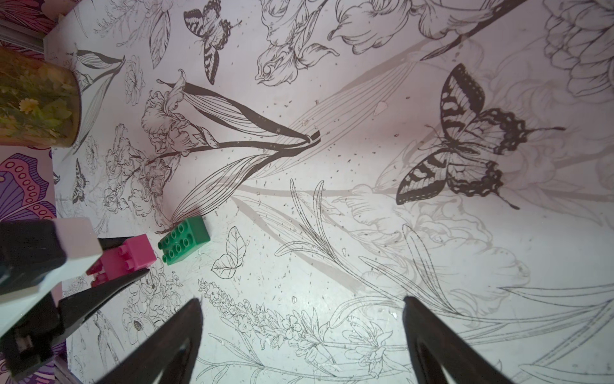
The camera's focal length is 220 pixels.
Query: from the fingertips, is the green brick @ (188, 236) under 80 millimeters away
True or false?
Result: false
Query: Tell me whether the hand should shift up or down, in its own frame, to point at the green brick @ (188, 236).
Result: down
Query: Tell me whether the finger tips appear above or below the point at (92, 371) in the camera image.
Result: above
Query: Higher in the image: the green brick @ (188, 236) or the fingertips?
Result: the green brick @ (188, 236)
